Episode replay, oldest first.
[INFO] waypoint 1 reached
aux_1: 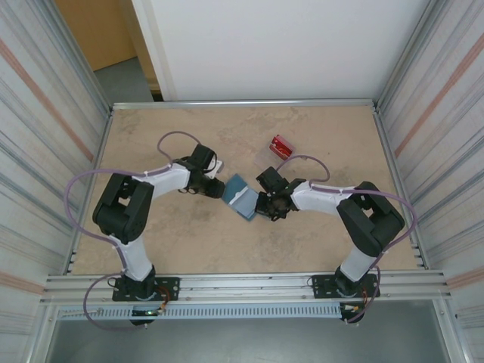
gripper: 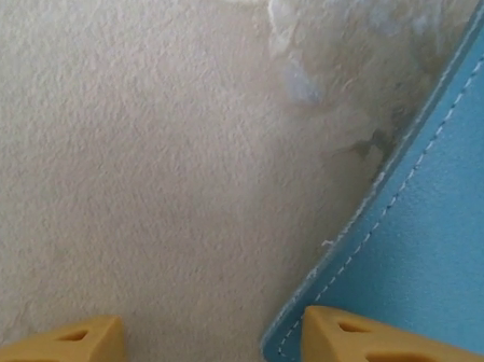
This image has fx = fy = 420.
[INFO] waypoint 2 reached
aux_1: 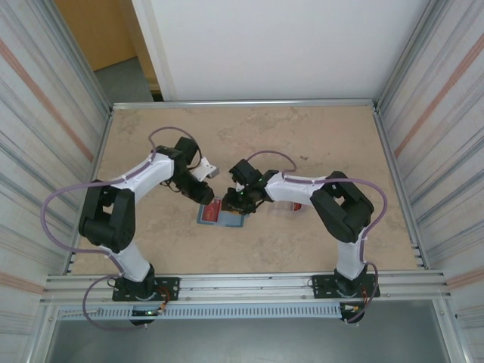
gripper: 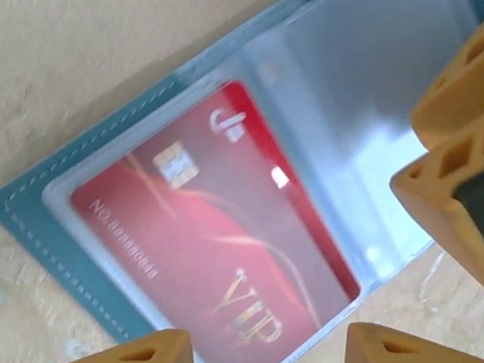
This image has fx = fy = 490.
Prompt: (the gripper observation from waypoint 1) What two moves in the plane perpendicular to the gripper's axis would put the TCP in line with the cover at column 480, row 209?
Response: 5.6 centimeters to the right; 2.7 centimeters up

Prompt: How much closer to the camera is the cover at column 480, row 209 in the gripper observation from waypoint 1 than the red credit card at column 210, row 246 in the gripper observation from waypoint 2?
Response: 5.2 centimeters

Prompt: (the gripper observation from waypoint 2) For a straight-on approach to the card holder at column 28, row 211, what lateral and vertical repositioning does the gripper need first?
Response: 6.0 centimeters to the left; 0.7 centimeters up

